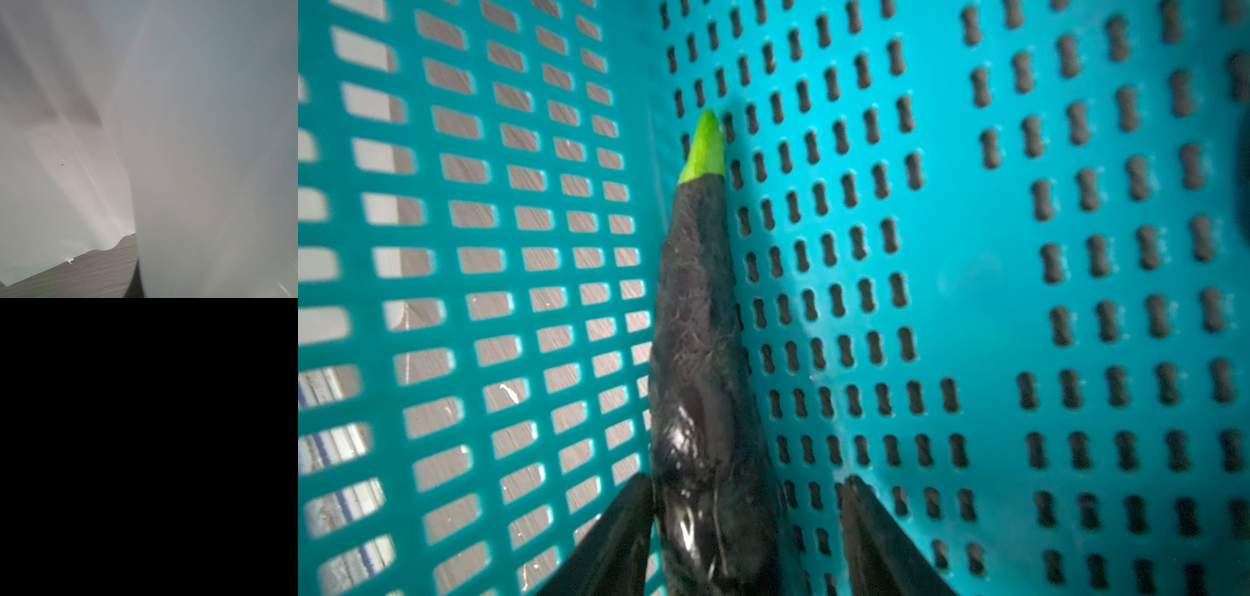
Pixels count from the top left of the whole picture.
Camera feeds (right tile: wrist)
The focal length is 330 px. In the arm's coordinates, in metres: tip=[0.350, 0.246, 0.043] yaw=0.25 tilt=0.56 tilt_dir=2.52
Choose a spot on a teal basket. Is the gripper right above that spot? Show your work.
Teal basket: pixel (967, 257)
Spot straight below the gripper: (763, 483)
Error right in the picture ≈ 0.053 m
Error up in the picture ≈ 0.063 m
Picture right, in the arm's axes = (cos(yaw), sin(yaw)) = (cos(0.25), sin(0.25)) = (0.969, 0.247)
Picture up, in the arm's axes = (-sin(yaw), cos(yaw)) = (-0.247, 0.969)
Move = error right × picture right + error up × picture up = 0.053 × (0.969, 0.247) + 0.063 × (-0.247, 0.969) = (0.036, 0.074) m
New position = tip + move = (0.350, 0.246) + (0.036, 0.074) = (0.386, 0.320) m
Length of the move = √(0.036² + 0.074²) = 0.082 m
Lined up (within 0.02 m)? 0.082 ≥ 0.02, so no
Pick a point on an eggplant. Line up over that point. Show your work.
Eggplant: pixel (700, 335)
Spot straight below the gripper: (763, 483)
Error right in the picture ≈ -0.020 m
Error up in the picture ≈ 0.040 m
Picture right, in the arm's axes = (cos(yaw), sin(yaw)) = (cos(0.25), sin(0.25)) = (0.969, 0.247)
Picture up, in the arm's axes = (-sin(yaw), cos(yaw)) = (-0.247, 0.969)
Move = error right × picture right + error up × picture up = -0.020 × (0.969, 0.247) + 0.040 × (-0.247, 0.969) = (-0.029, 0.034) m
New position = tip + move = (0.350, 0.246) + (-0.029, 0.034) = (0.321, 0.280) m
Length of the move = √((-0.029)² + 0.034²) = 0.045 m
Already lined up (within 0.02 m)? 0.045 ≥ 0.02, so no
